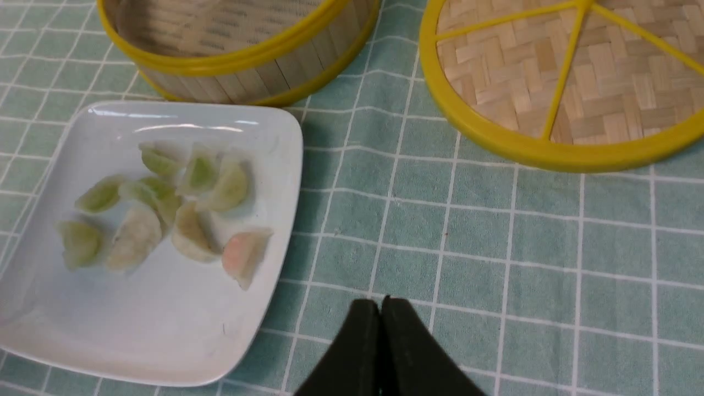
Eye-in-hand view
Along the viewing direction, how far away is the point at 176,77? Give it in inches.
17.1

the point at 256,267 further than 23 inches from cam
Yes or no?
no

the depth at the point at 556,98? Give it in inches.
14.9

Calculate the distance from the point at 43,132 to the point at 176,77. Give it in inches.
7.1

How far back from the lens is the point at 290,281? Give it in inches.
15.2

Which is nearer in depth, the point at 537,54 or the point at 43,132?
point at 537,54

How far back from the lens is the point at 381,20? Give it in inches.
18.8

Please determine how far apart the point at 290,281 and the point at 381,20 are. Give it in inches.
10.4

